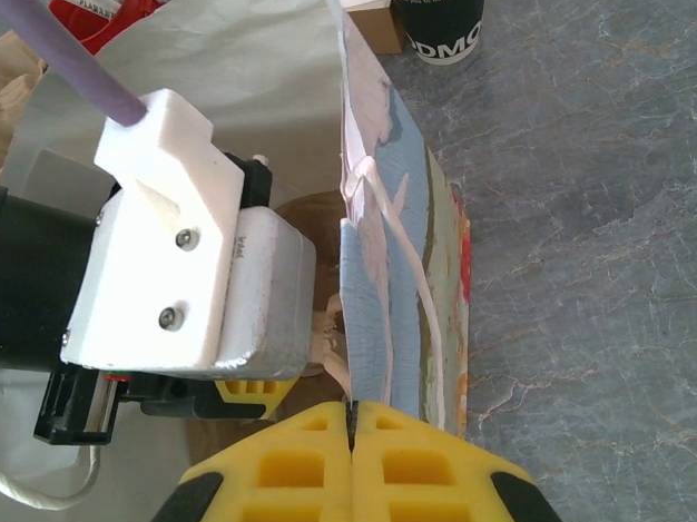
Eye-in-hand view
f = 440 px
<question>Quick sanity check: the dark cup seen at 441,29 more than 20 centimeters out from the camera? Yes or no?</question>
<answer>Yes</answer>
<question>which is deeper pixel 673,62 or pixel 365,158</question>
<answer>Pixel 673,62</answer>
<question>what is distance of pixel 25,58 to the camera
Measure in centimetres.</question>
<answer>47.9 centimeters</answer>
